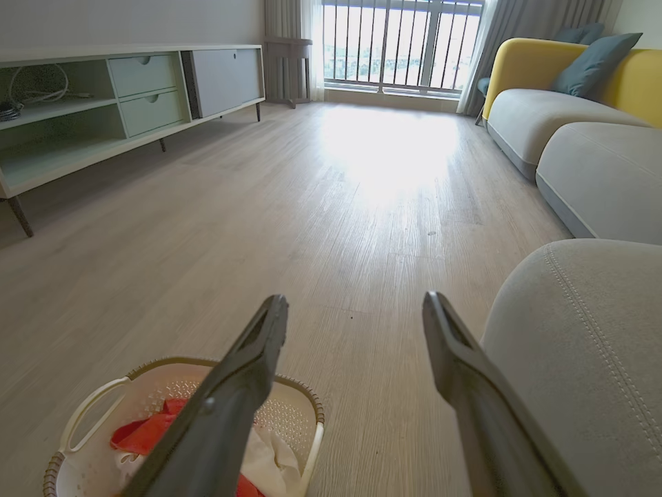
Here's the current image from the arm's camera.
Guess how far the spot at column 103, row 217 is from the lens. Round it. The depth is 1.3 m.
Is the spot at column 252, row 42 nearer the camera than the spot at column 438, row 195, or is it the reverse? The spot at column 438, row 195 is in front.
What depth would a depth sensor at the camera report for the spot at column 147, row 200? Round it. Looks like 1.4 m.
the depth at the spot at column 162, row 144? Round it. I'd say 2.0 m.
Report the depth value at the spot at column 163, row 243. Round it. 1.1 m.
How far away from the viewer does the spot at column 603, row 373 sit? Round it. Somewhere near 0.3 m.
